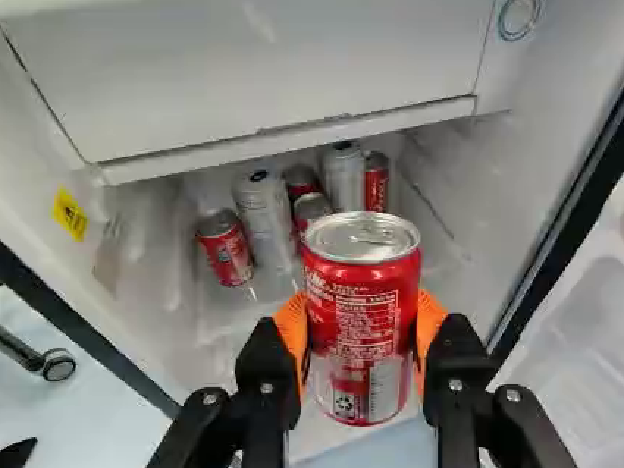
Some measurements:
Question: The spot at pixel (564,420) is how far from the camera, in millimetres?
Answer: 317 millimetres.

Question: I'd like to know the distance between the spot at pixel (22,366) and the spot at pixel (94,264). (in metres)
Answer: 0.815 metres.

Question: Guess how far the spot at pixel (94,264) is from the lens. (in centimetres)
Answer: 27.6 centimetres.

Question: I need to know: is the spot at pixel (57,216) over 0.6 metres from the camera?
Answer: No.

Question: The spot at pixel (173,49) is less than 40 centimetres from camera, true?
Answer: Yes.

